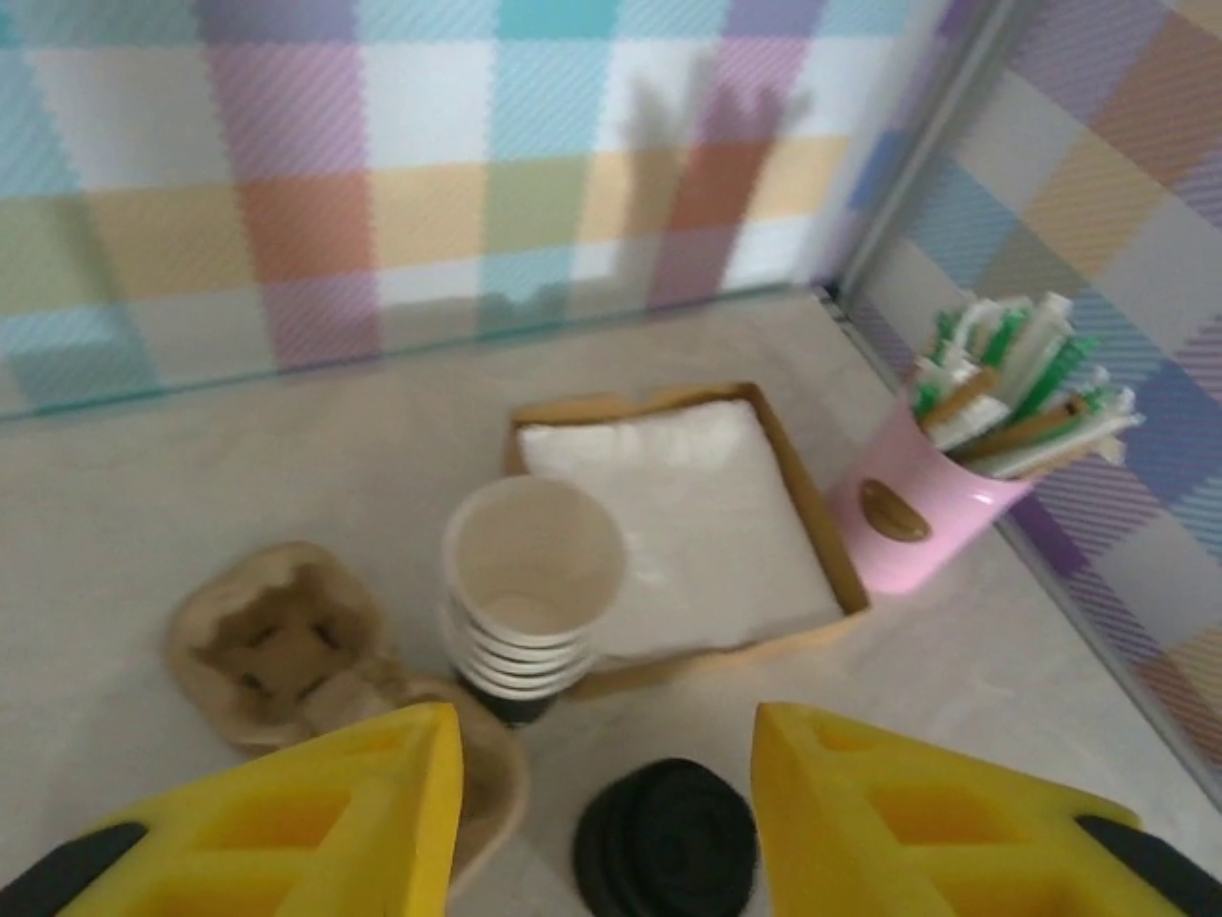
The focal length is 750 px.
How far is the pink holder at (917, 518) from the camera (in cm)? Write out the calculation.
Physical size ~ 9.5 cm
Opposite edges: (854, 465), (963, 545)
Size in pixels = sqrt((963 - 854)**2 + (545 - 465)**2) = 135 px
Distance from the camera = focal length * physical size / size in pixels = 750 * 9.5 / 135 = 52.8 cm
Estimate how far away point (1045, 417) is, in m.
0.475
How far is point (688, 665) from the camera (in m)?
0.494
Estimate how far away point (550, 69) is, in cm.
52.2
